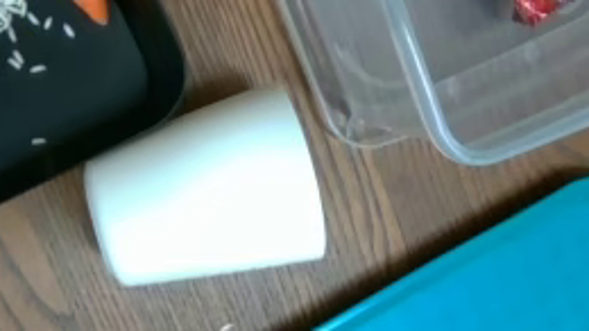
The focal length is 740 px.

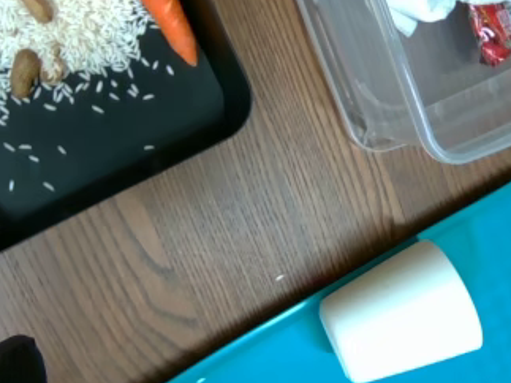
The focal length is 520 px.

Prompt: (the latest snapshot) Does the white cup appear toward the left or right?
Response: right

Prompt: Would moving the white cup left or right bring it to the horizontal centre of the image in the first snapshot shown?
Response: right

